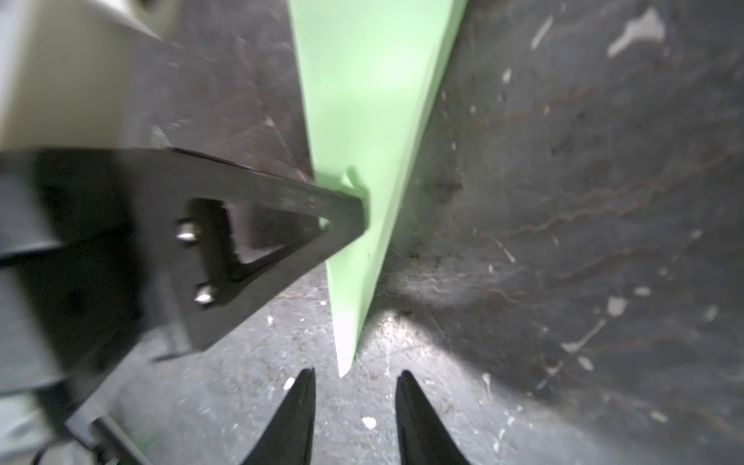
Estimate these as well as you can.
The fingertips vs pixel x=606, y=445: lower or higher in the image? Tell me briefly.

The fingertips are higher in the image.

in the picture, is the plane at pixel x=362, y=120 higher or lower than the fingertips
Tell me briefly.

In the picture, the plane at pixel x=362, y=120 appears higher than the fingertips.

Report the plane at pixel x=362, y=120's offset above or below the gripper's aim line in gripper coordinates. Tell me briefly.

Move 7.8 cm up.

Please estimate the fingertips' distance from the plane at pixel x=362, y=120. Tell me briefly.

My estimate: 9.6 cm.

